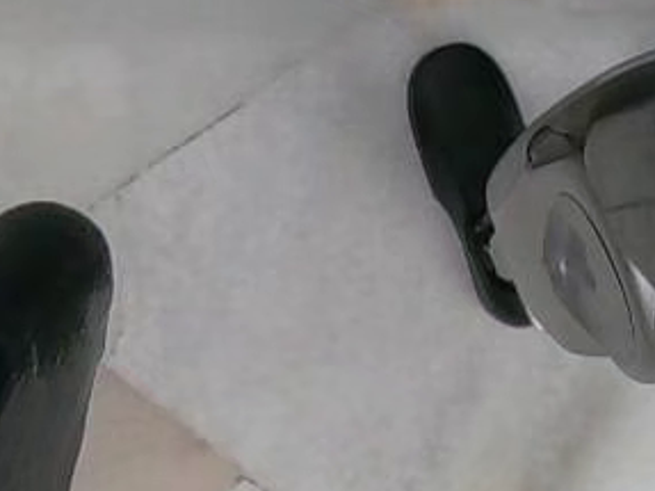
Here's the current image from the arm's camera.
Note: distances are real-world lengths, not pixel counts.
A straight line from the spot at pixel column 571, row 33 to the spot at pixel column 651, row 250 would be 349 millimeters long.
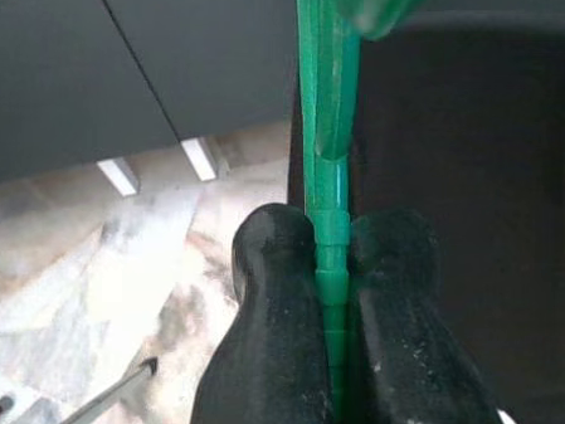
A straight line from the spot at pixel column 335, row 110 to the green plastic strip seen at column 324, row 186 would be 15 millimeters long.
